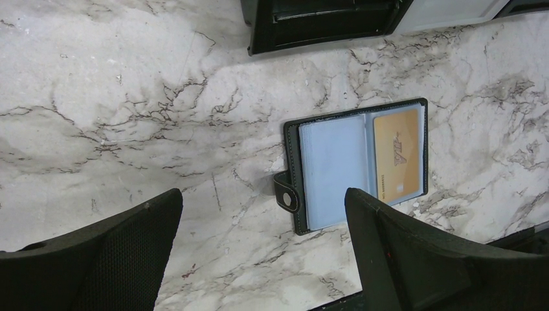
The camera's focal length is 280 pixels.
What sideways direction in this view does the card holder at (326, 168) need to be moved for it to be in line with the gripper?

left

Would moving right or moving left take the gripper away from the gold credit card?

left

